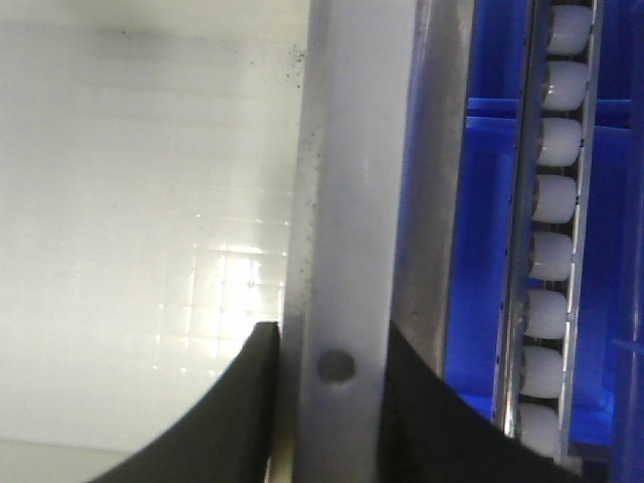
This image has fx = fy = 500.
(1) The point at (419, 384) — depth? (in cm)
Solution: 8.9
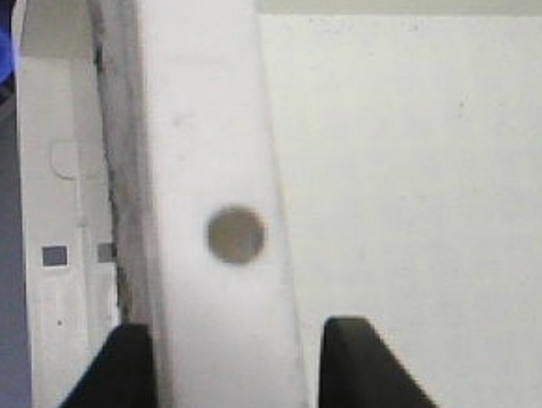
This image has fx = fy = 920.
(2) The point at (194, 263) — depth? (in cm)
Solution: 9.5
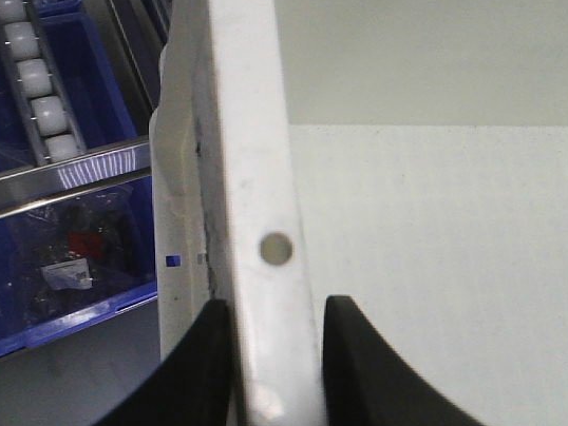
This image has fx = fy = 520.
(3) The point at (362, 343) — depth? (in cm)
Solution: 9.5
